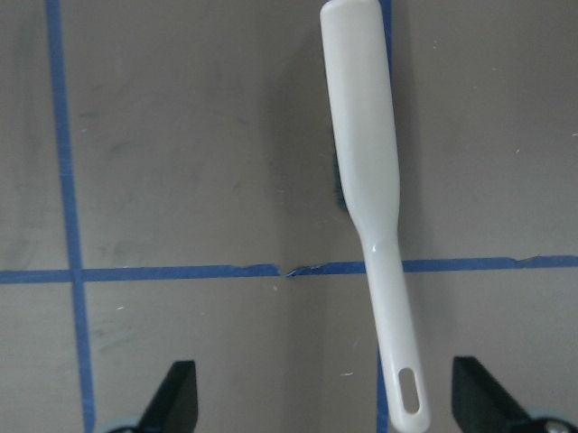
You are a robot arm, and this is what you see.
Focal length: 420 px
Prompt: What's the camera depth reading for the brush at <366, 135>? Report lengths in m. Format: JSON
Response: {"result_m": 0.262}

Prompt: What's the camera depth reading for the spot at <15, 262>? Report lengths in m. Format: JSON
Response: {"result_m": 0.313}

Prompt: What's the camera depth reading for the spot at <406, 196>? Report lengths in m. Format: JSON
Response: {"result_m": 0.324}

